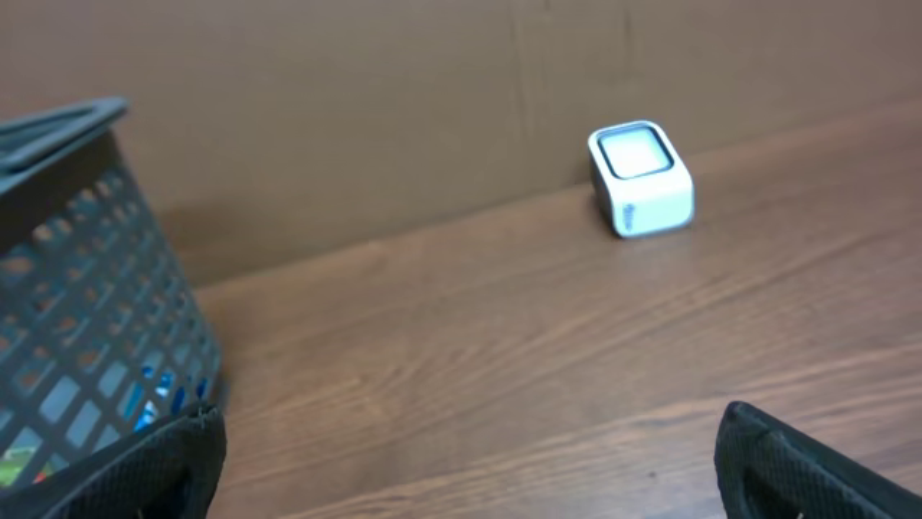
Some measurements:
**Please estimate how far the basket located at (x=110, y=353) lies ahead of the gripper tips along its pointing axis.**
17.4 cm

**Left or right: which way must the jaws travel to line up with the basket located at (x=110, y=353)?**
left

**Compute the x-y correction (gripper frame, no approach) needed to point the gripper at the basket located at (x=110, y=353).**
left: 23.0 cm / down: 11.5 cm

